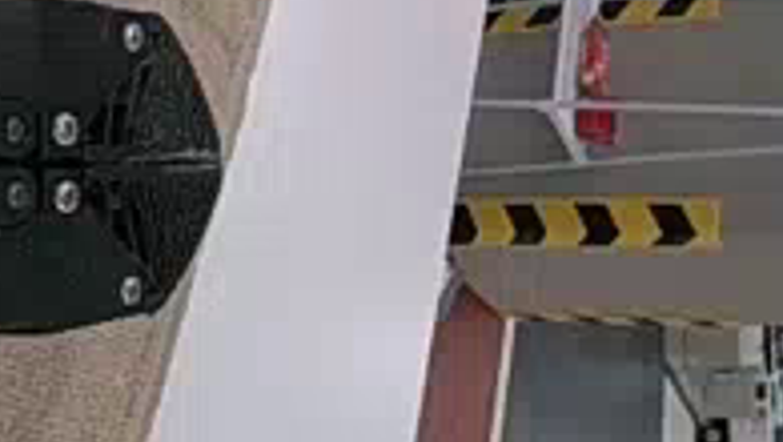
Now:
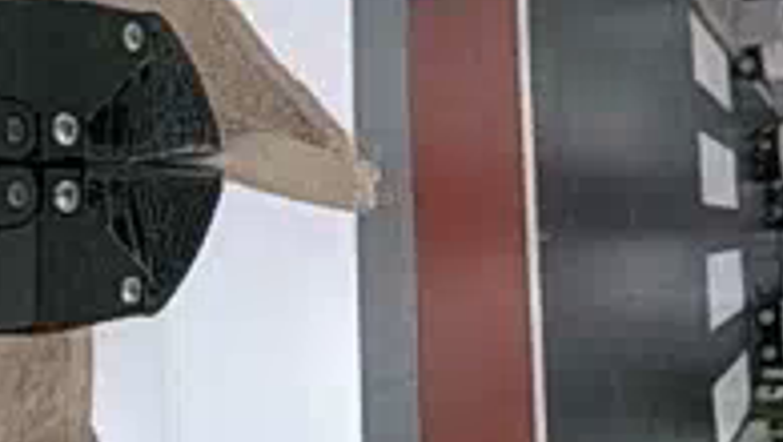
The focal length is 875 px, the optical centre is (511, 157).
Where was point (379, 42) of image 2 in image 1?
hidden
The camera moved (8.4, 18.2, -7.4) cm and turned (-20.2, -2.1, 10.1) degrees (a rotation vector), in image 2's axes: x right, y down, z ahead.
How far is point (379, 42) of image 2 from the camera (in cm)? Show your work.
Match in image 1: hidden, so can't triangulate
Estimated depth ~ 230.0 cm
